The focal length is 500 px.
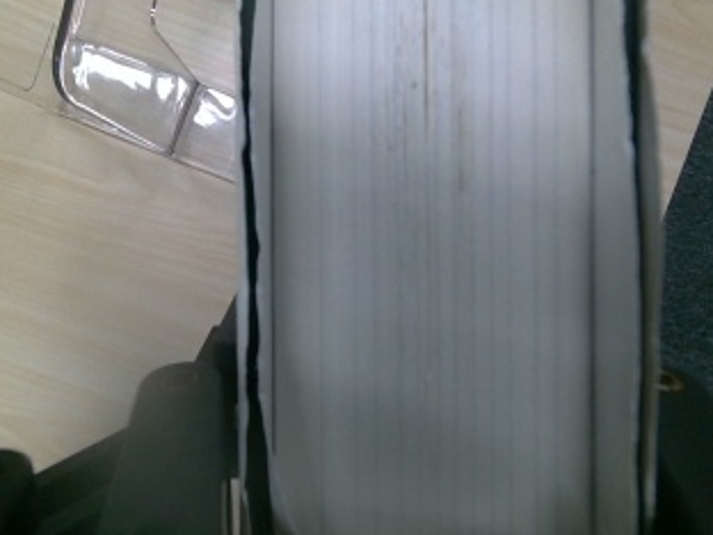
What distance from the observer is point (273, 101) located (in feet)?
0.210

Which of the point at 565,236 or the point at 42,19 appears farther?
the point at 42,19

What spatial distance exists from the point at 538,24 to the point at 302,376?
5.4 centimetres

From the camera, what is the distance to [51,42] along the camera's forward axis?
0.284 m

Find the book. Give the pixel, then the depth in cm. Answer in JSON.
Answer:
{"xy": [442, 268], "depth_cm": 6.4}

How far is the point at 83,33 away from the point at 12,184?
0.326 feet

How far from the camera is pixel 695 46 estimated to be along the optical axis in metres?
0.283

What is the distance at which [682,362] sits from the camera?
3.129 feet

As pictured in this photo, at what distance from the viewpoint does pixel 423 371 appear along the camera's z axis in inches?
2.55

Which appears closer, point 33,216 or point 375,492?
point 375,492

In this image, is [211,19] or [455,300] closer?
[455,300]

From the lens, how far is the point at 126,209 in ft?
0.956

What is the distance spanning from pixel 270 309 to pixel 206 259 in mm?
241

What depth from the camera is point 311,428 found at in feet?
0.215

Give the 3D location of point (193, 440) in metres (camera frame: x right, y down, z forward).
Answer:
(-0.021, 0.022, 0.063)

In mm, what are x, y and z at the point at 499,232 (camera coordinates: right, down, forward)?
(18, -5, 64)

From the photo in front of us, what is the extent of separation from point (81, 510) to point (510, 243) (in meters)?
0.062

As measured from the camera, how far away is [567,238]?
6.3 centimetres
